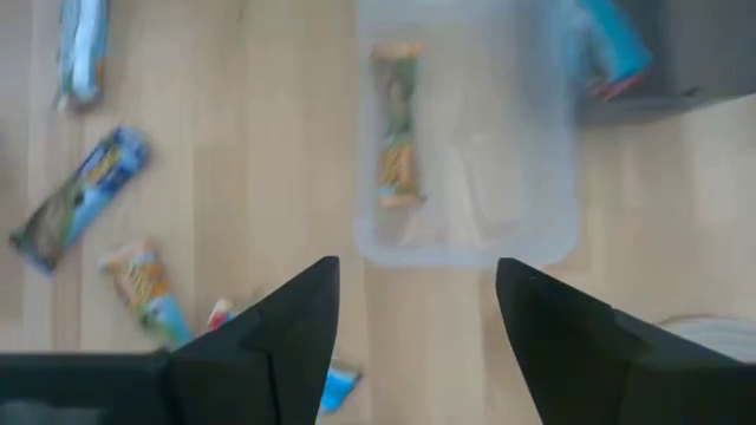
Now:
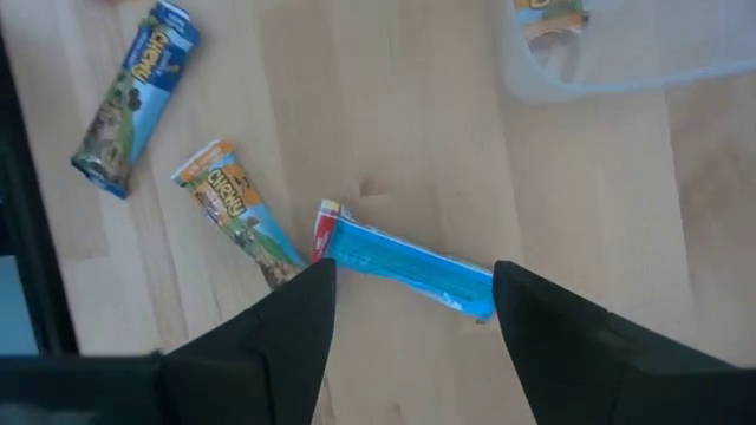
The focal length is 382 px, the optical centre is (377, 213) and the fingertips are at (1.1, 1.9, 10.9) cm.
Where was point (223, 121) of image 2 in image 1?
[153, 223]
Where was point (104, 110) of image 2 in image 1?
[51, 203]
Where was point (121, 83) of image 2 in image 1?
[71, 185]
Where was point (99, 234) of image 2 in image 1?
[17, 304]
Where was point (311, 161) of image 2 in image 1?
[217, 265]
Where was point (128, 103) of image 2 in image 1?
[73, 201]
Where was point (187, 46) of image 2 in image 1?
[135, 163]
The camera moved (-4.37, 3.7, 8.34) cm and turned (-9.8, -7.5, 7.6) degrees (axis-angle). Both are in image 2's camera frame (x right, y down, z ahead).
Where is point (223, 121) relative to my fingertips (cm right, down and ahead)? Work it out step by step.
Same point in image 1: (153, 223)
Lens distortion: small
Without the rotation = (153, 223) rotated by (9.8, 7.5, -7.6) degrees = (214, 184)
Disparity in y = 184 - 121 = 63 px
Pixels from centre = 184 - 213 = -29 px
Depth = (focal length * move down - pixels from centre * move ahead) / disparity = (382 * 3.7 - (-29) * 8.34) / 63 = (1413.4 - (-241.86)) / 63 = 1655.26 / 63 = 26.3 cm
Right of the camera = (x - centre x) * depth / focal length = (223 - 377) * 26.3 / 382 = -10.6 cm
Down from the camera = (y - centre y) * depth / focal length = (121 - 213) * 26.3 / 382 = -6.3 cm
Offset = (right, down, depth) - fingertips = (-10.6, -6.3, 26.3) - (1.1, 1.9, 10.9) = (-11.7, -8.2, 15.4) cm
Between the fingers? no
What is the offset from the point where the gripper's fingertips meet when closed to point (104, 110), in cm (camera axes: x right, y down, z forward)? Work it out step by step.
Same point in image 1: (51, 203)
Lens distortion: small
Without the rotation = (51, 203) rotated by (9.8, 7.5, -7.6) degrees = (124, 178)
Disparity in y = 178 - 110 = 68 px
Pixels from centre = 178 - 213 = -35 px
Depth = (focal length * move down - pixels from centre * move ahead) / disparity = (382 * 3.7 - (-35) * 8.34) / 68 = (1413.4 - (-291.9)) / 68 = 1705.3 / 68 = 25.1 cm
Right of the camera: about -18.2 cm
Down from the camera: about -6.8 cm
Offset = (right, down, depth) - fingertips = (-18.2, -6.8, 25.1) - (1.1, 1.9, 10.9) = (-19.3, -8.7, 14.2) cm
Between the fingers? no
